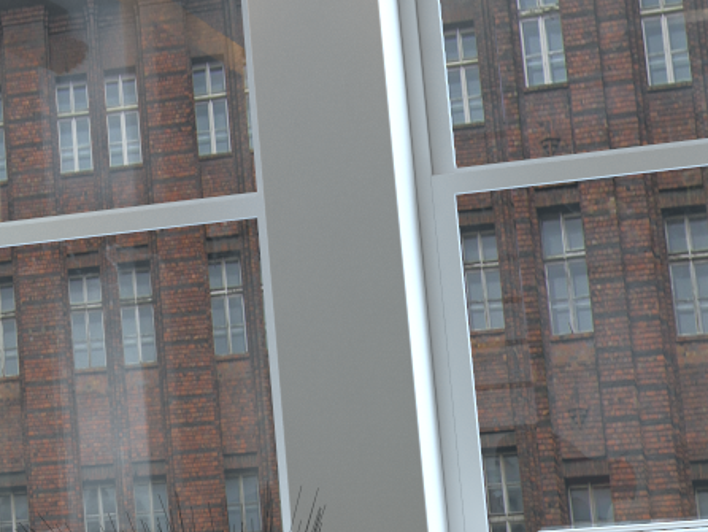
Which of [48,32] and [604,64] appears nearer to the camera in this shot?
[604,64]

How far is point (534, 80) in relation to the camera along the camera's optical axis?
4.36 metres

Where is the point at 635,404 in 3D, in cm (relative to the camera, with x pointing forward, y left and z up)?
(420, -84, -41)

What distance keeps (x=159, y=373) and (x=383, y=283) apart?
2.99 ft

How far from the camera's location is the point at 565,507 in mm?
4232

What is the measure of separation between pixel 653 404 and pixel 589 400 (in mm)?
188

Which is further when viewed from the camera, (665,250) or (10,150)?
(10,150)

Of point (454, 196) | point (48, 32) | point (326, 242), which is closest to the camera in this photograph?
point (326, 242)

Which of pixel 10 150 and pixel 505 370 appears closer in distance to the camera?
pixel 505 370

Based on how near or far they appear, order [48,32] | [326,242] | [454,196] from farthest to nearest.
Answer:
[48,32], [454,196], [326,242]

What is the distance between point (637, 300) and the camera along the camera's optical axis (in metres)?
4.21

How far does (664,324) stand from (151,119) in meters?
1.78

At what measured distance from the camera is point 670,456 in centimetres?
417

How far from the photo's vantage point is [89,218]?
4617 mm

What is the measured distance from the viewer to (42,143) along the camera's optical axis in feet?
15.5

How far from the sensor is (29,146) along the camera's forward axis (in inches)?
186

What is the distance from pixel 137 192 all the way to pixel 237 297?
499mm

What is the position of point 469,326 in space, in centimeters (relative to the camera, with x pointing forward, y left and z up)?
(433, -35, -18)

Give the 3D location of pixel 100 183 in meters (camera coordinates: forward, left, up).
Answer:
(4.66, 0.83, 0.27)

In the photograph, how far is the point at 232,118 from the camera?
4.57 metres

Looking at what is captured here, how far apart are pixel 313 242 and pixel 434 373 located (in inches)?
23.2

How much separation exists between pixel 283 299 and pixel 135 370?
2.32ft

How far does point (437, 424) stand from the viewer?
14.1 feet
